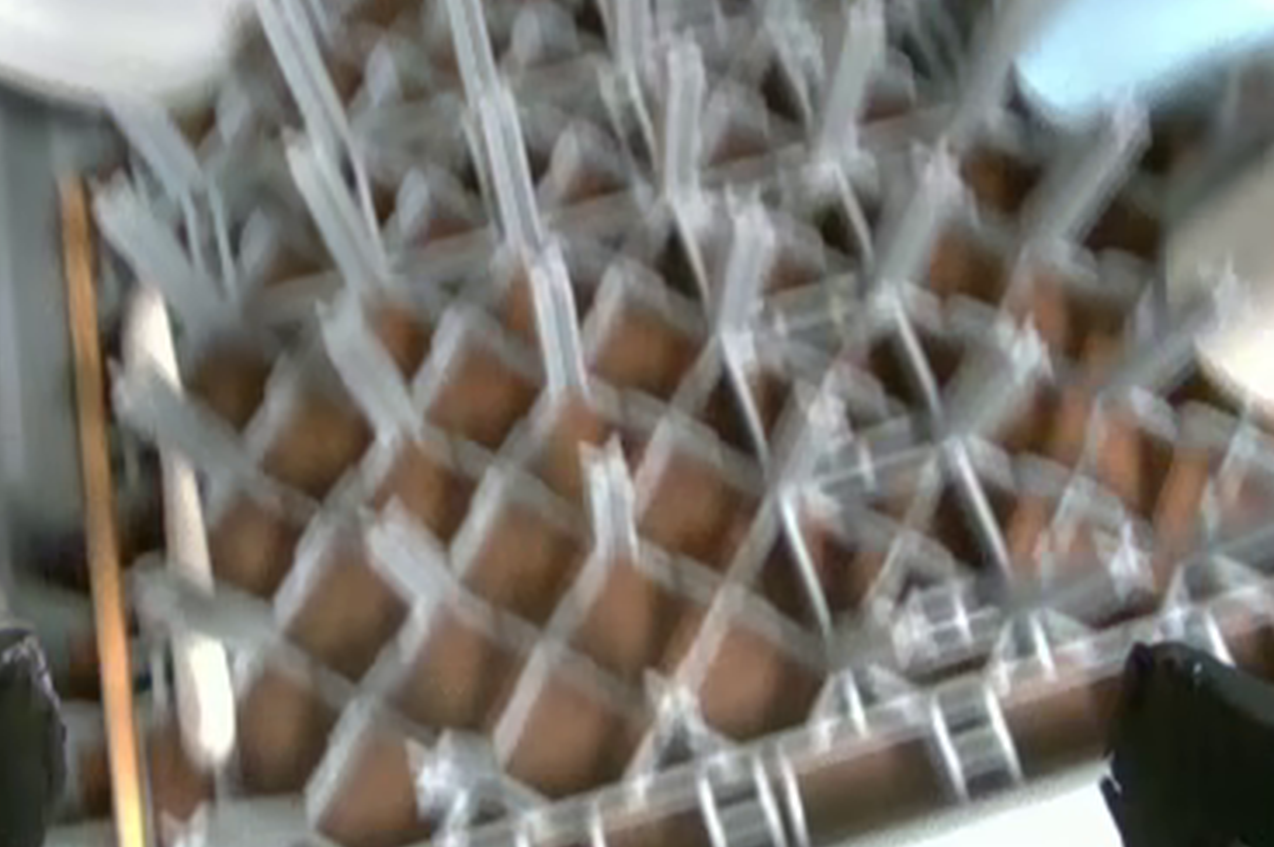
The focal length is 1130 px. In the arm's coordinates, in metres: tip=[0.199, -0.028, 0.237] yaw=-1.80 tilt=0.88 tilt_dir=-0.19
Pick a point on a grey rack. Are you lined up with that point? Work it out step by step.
Grey rack: pixel (723, 459)
Spot straight below the gripper: (622, 785)
Gap right in the image ~ 0.031 m
Gap up in the image ~ 0.091 m
Image right, in the arm's axes = (cos(yaw), sin(yaw)) = (cos(-1.80), sin(-1.80)) = (-0.227, -0.974)
Image up, in the arm's axes = (-sin(yaw), cos(yaw)) = (0.974, -0.227)
Move = gap right * image right + gap up * image up = 0.031 * (-0.227, -0.974) + 0.091 * (0.974, -0.227) = (0.082, -0.051) m
Target = tip + move = (0.199, -0.028) + (0.082, -0.051) = (0.281, -0.079) m
Length of the move = sqrt(0.082**2 + (-0.051)**2) = 0.097 m
Lined up (within 0.02 m)? 0.097 >= 0.02, so no
